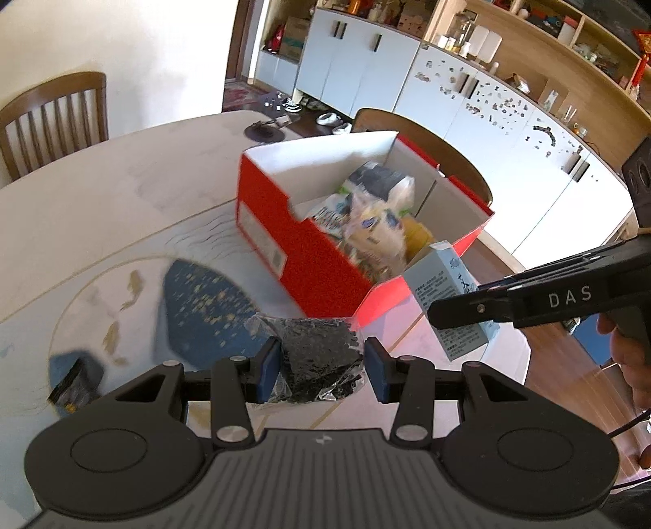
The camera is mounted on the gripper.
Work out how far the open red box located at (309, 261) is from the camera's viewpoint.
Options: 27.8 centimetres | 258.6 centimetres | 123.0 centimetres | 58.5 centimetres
27.8 centimetres
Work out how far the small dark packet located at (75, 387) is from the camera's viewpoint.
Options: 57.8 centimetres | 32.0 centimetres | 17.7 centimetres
17.7 centimetres
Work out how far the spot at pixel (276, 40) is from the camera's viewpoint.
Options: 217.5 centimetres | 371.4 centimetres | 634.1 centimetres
217.5 centimetres
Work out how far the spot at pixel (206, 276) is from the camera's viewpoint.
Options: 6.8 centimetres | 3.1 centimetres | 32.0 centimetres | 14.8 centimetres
32.0 centimetres
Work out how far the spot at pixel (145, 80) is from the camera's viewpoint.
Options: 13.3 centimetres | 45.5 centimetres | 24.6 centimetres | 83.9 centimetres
83.9 centimetres
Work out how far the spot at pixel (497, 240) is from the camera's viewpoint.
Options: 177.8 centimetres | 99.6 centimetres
177.8 centimetres
